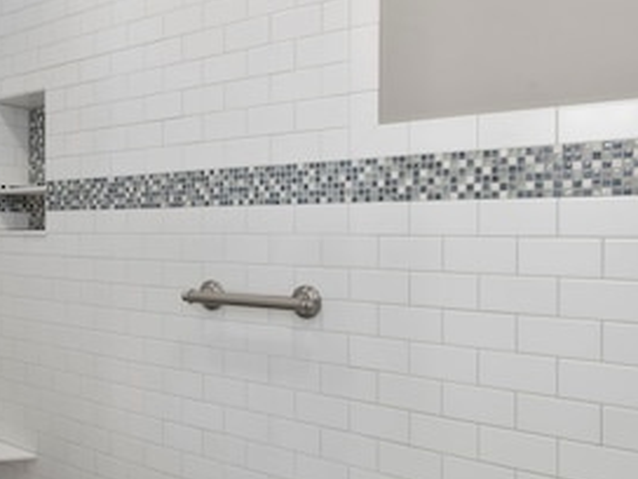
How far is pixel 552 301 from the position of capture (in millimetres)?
1304

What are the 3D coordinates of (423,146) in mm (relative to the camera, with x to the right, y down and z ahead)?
(262, -234, 1468)

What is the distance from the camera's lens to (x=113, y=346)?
6.87 feet

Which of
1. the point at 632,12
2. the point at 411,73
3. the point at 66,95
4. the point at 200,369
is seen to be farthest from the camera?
the point at 66,95

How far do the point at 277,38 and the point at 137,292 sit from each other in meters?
0.99

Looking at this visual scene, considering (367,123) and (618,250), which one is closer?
(618,250)

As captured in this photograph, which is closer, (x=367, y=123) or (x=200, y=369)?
(x=367, y=123)

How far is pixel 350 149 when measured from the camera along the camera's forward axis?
1577mm

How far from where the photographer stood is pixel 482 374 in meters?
1.39

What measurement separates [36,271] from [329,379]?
4.70ft

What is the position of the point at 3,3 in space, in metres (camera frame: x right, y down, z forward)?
(-1.36, -1.01, 2.45)

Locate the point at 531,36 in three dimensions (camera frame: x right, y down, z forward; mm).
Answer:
(484, -465, 1335)

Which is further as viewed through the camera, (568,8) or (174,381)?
(174,381)

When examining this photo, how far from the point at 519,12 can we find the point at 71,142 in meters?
1.68

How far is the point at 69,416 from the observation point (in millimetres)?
2234

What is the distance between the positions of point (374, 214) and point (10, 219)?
1.92 meters

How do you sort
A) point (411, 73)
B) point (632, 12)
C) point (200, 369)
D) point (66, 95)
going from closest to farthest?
point (632, 12) → point (411, 73) → point (200, 369) → point (66, 95)

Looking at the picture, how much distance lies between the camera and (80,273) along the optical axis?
7.22 feet

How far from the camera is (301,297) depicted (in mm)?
1607

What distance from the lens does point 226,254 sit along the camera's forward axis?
1.81 m

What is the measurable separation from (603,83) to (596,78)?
18mm

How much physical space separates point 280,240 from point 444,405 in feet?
2.10

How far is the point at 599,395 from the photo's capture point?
4.12ft
